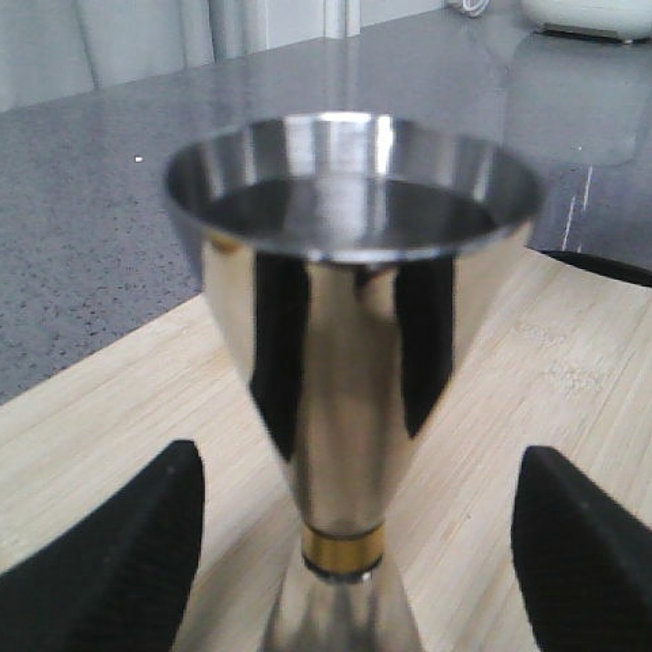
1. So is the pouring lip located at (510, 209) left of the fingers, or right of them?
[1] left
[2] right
2
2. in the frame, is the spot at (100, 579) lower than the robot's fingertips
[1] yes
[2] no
1
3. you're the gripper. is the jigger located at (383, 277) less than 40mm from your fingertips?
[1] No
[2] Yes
1
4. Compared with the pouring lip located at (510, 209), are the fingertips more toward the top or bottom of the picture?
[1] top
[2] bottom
2
